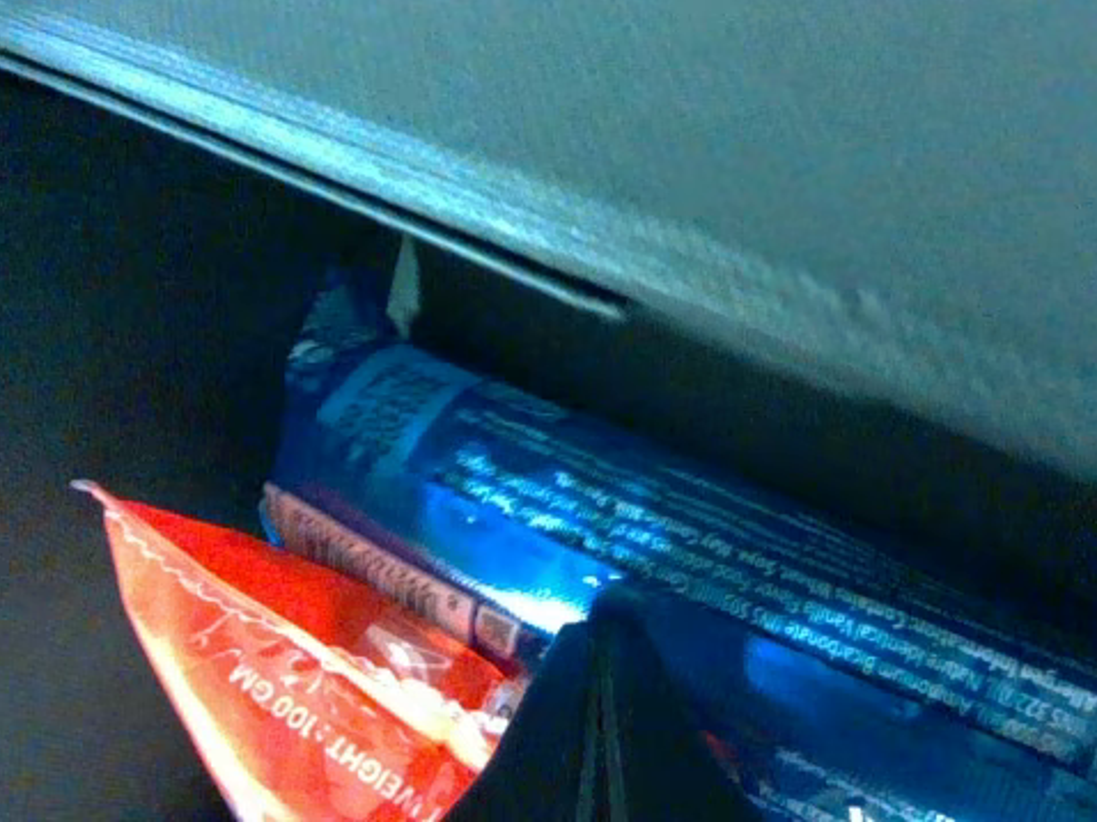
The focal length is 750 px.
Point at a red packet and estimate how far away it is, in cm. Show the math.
Location: (329, 694)
Opposite edges: (218, 781), (310, 563)
Size in the image = √((310 − 218)² + (781 − 563)²) = 237 px
True size ≈ 2.9 cm
Distance from the camera = focal length × true size ÷ size in the image = 750 × 2.9 ÷ 237 = 9.2 cm
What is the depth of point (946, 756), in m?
0.082
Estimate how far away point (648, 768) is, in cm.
6.2
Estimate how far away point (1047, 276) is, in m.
0.052
